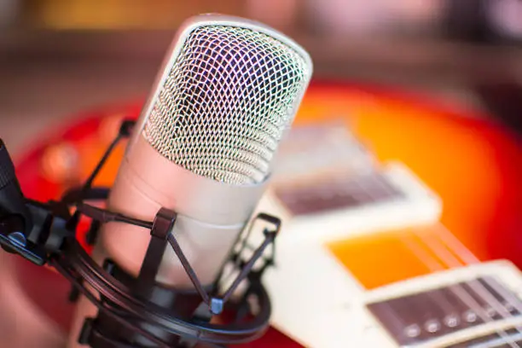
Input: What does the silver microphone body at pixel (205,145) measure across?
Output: Roughly 0.052 m.
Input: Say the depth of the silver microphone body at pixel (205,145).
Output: About 0.375 m from the camera.
